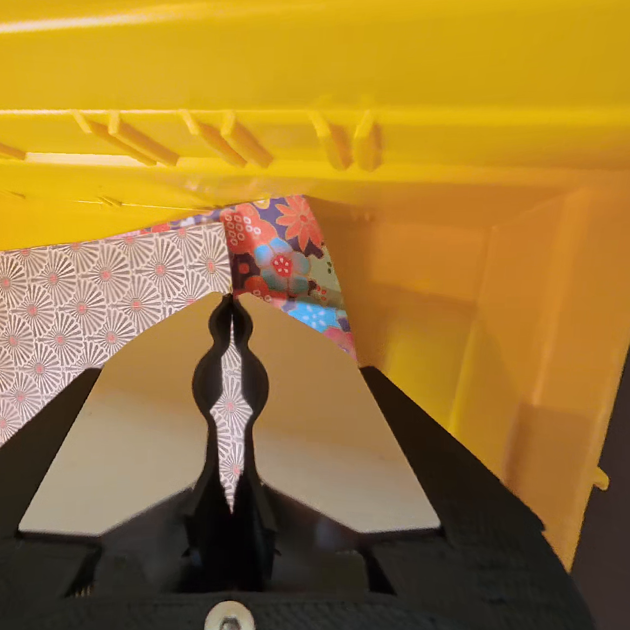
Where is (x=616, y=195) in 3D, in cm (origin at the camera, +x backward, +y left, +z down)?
(-9.3, -5.3, -2.1)

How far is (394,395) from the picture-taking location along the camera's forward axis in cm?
9.1

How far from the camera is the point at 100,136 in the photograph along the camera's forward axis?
0.083 meters

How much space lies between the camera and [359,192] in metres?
0.112

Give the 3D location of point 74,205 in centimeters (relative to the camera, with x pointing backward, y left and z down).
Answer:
(-15.8, 9.6, -4.3)

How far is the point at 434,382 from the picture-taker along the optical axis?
0.148m

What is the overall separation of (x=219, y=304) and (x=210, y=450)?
1.97 inches

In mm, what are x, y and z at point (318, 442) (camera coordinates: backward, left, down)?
(-78, 0, 23)

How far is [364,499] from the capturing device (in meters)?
0.069

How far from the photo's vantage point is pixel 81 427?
0.239 ft

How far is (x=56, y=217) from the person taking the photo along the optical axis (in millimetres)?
161

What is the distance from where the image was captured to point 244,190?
0.118m

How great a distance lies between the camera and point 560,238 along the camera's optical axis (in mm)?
98

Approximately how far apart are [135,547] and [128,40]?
0.071 m
